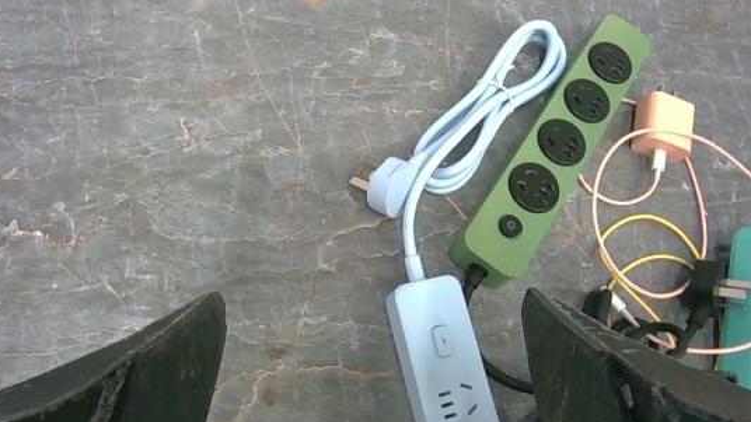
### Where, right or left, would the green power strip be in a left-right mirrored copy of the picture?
Left

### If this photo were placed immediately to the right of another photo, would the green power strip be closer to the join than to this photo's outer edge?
No

